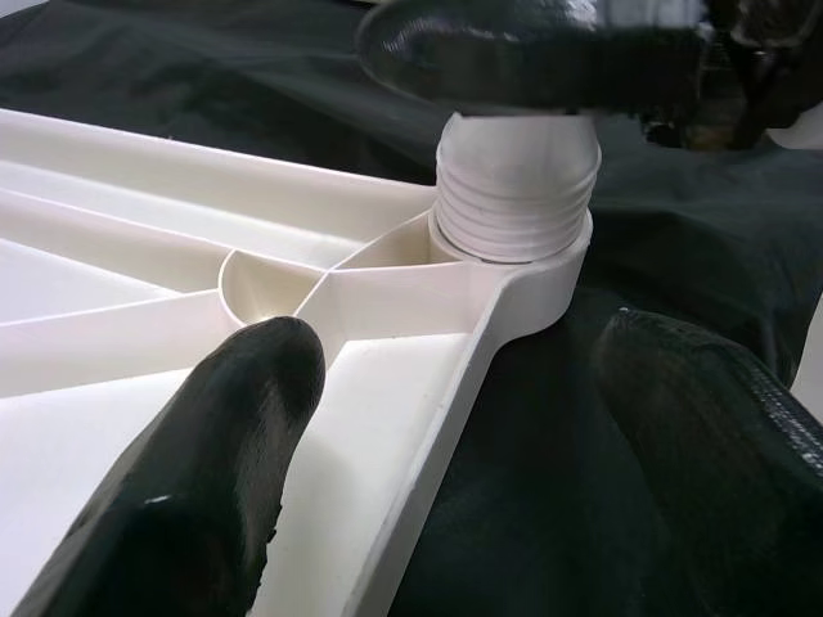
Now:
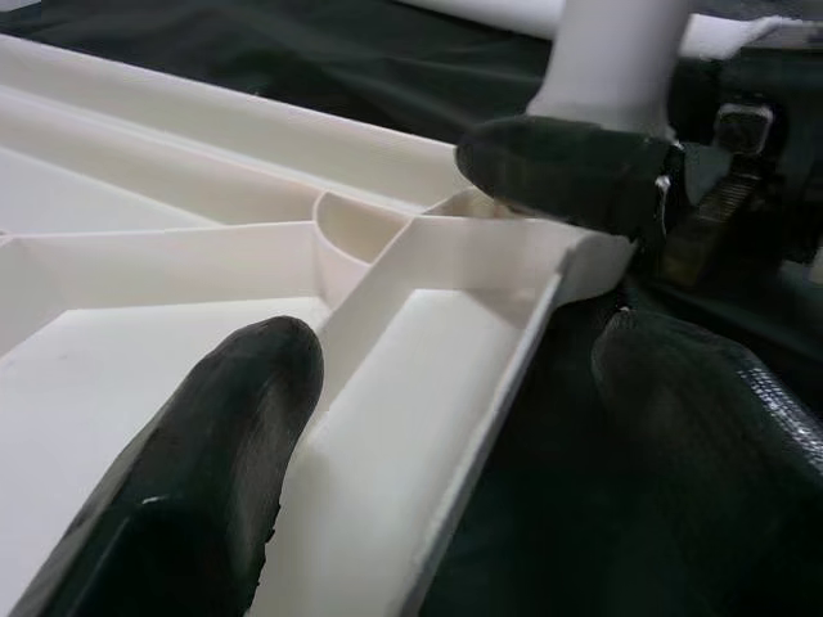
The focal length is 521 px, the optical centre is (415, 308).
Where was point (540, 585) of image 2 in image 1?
out of view
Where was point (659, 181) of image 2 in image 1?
moved
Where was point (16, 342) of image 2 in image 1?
out of view
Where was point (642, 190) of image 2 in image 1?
moved
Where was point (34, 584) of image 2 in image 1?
on the gripper
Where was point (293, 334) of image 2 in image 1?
on the gripper
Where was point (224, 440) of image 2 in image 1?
on the gripper
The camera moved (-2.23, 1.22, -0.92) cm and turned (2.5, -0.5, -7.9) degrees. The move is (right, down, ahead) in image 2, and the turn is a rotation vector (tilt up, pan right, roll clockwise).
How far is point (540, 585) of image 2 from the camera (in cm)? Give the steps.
In image 1: out of view, so can't triangulate
Depth by eye ≈ 11.6 cm
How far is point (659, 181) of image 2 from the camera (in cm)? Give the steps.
In image 1: it moved, so can't triangulate
Depth by eye ≈ 12.1 cm
